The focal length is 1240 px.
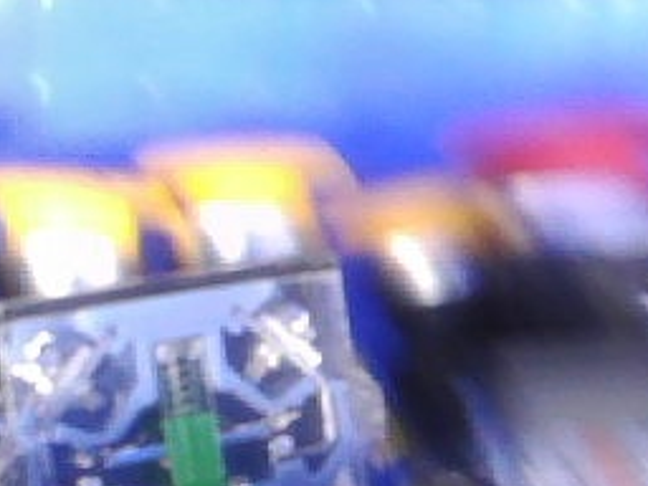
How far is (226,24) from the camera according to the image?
251mm

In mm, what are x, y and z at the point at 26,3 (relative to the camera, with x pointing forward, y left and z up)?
(246, 59, 48)

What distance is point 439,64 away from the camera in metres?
0.256

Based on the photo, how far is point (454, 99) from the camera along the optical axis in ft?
0.839

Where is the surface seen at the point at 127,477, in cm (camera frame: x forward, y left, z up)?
(10.1, 1.6, -1.9)

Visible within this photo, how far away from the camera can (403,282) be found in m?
0.223

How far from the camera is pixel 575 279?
0.199 metres

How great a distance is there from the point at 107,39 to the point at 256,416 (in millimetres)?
158

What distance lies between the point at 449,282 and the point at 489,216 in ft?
0.056

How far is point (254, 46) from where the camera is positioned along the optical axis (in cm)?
25.2

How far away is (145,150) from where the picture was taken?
24.6cm

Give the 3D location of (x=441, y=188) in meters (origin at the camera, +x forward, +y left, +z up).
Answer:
(0.219, -0.020, 0.009)

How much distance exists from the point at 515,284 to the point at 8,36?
11.3cm

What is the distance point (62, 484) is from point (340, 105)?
0.531 feet

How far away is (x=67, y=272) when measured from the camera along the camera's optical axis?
0.206 meters

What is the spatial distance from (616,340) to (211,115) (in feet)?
0.307

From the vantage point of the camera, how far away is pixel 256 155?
218mm
